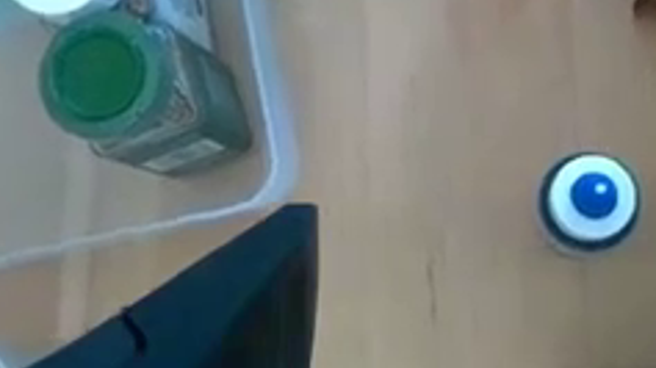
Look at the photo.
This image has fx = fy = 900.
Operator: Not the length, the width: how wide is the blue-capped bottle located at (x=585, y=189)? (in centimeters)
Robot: 3.2
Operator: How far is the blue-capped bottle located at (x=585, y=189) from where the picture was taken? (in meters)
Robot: 0.285
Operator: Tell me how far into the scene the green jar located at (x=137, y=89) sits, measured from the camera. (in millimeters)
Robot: 303
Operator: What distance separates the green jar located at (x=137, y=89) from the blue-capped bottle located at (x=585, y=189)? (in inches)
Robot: 6.0
